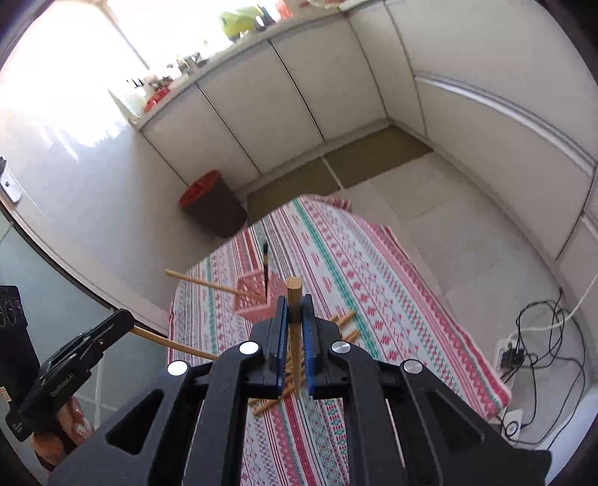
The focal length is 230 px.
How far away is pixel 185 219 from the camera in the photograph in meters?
1.078

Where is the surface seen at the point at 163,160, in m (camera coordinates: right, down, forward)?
(-0.726, -0.472, 1.050)

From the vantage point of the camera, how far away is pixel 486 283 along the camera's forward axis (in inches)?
18.74

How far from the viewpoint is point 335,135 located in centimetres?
115.7

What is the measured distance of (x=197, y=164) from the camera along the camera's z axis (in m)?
1.135

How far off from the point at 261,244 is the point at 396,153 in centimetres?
83.4

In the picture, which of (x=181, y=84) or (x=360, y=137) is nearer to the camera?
(x=181, y=84)

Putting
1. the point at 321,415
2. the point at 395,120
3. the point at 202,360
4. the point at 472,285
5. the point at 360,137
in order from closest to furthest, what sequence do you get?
the point at 321,415 < the point at 202,360 < the point at 472,285 < the point at 395,120 < the point at 360,137

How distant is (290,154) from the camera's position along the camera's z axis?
1.202 meters

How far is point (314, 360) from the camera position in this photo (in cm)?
7.3

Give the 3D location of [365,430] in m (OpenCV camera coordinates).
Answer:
(0.018, 0.046, 0.042)

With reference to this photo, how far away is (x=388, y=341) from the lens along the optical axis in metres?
0.313

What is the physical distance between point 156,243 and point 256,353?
3.022 feet

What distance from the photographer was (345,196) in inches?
38.03

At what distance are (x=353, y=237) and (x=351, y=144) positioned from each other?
37.15 inches

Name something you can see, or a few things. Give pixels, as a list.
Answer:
- red liner [202,186]
- small pink basket [258,299]
- wooden chopstick [209,284]

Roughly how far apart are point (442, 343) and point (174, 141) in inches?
52.50

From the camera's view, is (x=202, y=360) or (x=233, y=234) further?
(x=233, y=234)
